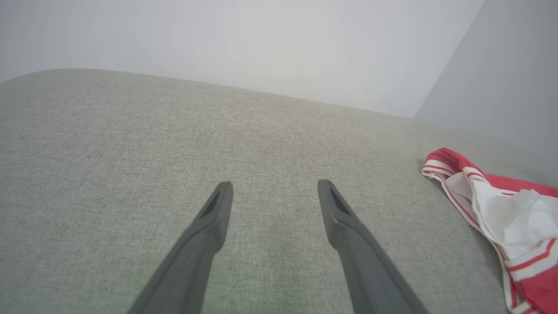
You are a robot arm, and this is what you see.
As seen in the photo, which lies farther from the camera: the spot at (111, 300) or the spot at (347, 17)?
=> spot at (347, 17)
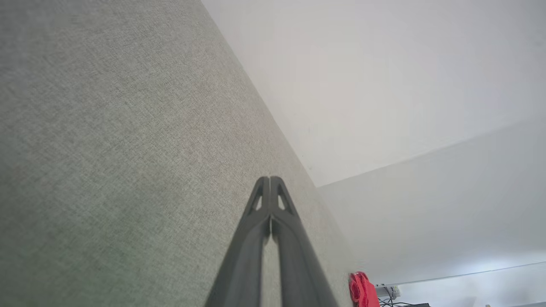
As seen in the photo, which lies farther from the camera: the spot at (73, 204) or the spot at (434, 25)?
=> spot at (434, 25)
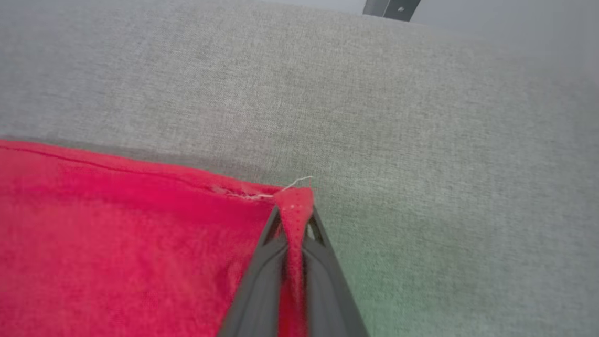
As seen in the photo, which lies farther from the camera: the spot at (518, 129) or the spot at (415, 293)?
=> spot at (518, 129)
